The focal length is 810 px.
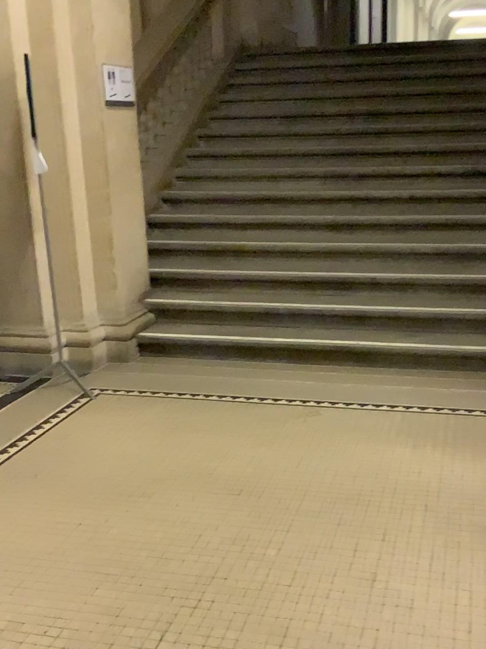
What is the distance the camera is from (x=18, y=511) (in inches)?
127

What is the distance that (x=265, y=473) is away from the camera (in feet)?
11.5

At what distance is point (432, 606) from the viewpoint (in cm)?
246

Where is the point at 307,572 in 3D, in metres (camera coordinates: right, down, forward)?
(0.21, 0.83, 2.69)

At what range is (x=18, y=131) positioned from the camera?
15.6 ft

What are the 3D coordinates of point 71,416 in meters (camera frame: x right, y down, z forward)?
(-0.90, 0.48, 4.28)

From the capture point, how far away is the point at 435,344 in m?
4.92

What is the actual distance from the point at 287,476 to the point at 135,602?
1.06 meters

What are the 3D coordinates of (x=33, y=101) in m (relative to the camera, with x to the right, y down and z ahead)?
(-1.22, -1.30, 4.84)

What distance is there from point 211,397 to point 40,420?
91 centimetres

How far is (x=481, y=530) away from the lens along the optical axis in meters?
2.91

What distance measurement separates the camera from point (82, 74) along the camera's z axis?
5025 mm

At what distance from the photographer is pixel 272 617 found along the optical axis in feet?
8.02

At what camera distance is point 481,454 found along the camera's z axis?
11.8 ft

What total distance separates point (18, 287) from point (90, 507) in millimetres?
2136

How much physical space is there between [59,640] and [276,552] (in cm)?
80
